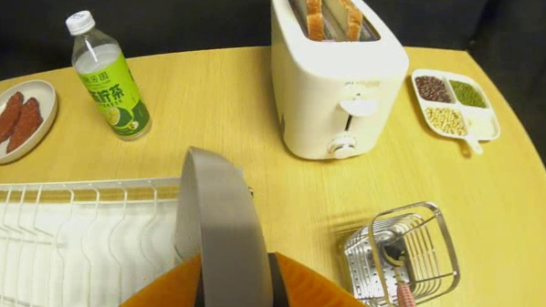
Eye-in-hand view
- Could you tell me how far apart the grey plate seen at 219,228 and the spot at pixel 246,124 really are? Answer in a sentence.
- The segment joining the grey plate seen at 219,228 and the spot at pixel 246,124 has a length of 12.1 inches.
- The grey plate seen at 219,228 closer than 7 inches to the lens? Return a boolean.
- true
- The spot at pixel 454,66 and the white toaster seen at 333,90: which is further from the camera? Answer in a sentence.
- Of the pair the spot at pixel 454,66 and the white toaster seen at 333,90, the one farther out is the spot at pixel 454,66.
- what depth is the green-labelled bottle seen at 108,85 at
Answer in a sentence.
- The depth of the green-labelled bottle seen at 108,85 is 11.5 inches.
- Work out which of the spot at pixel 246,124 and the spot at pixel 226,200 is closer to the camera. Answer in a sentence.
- Between the spot at pixel 246,124 and the spot at pixel 226,200, the lens is nearest to the spot at pixel 226,200.
